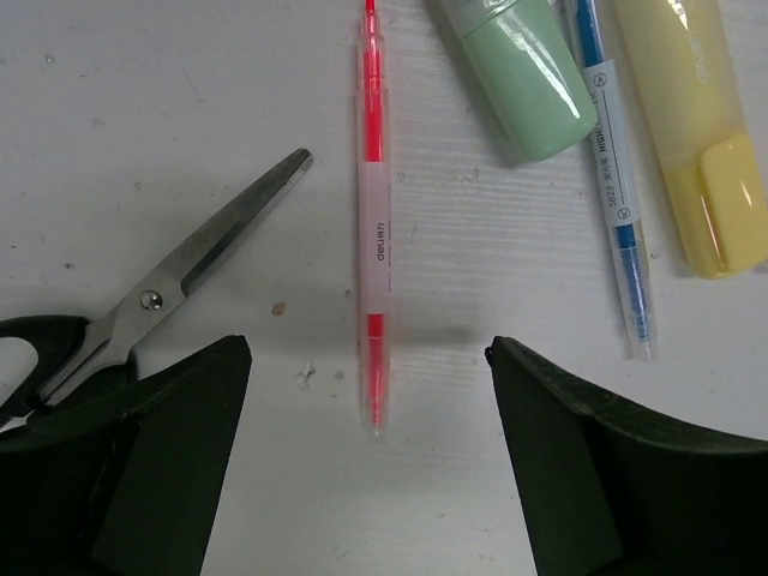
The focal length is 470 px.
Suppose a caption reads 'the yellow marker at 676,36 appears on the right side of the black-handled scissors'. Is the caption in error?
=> no
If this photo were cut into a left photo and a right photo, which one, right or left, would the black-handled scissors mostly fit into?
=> left
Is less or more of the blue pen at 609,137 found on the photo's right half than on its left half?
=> more
